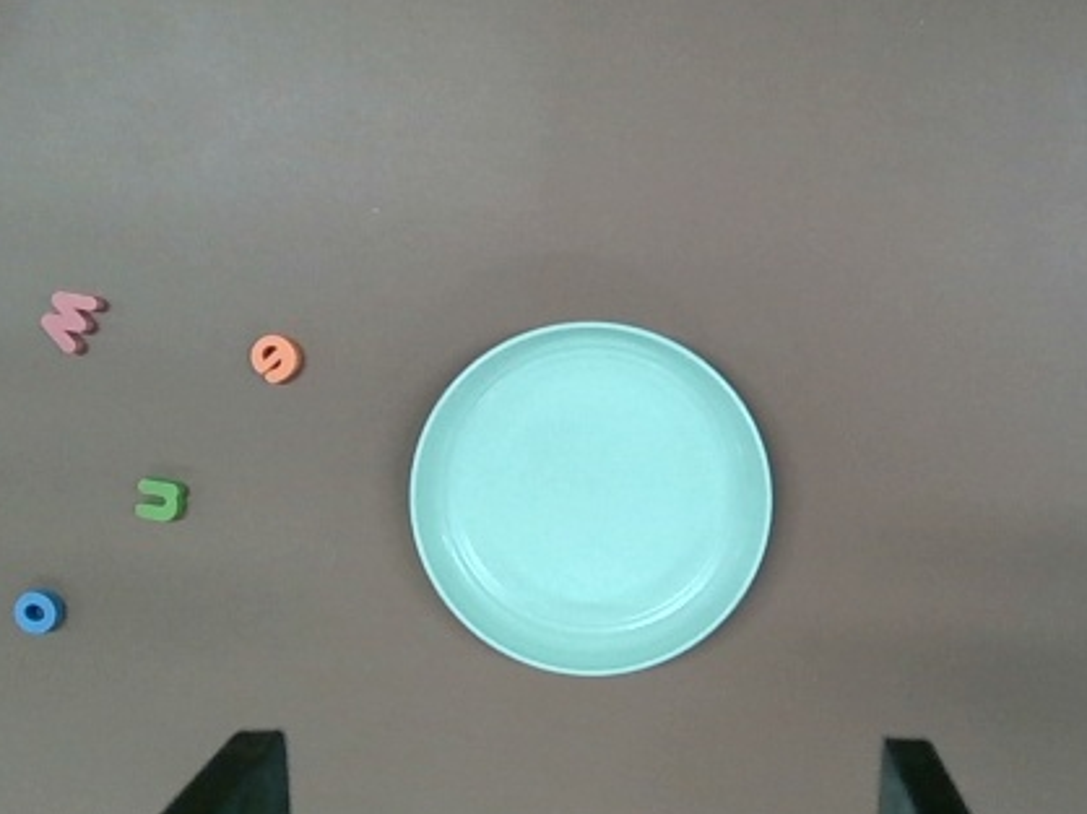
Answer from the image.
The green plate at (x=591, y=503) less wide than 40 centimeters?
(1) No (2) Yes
2
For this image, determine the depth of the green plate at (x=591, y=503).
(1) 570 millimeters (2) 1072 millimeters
1
